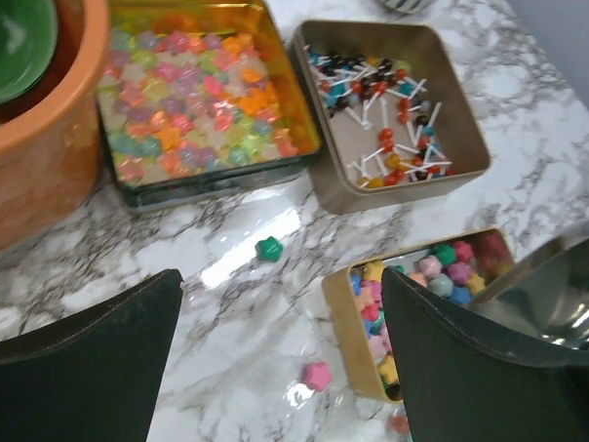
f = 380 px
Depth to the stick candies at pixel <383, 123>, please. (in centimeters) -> roughly 44.0 cm
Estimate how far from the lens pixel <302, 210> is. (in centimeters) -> roughly 37.1 cm
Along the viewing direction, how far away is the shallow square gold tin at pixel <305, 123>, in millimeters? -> roughly 354 mm
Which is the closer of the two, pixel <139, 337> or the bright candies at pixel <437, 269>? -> pixel <139, 337>
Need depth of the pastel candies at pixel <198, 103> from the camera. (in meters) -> roughly 0.354 m
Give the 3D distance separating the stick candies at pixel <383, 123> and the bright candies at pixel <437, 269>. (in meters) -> roughly 0.176 m
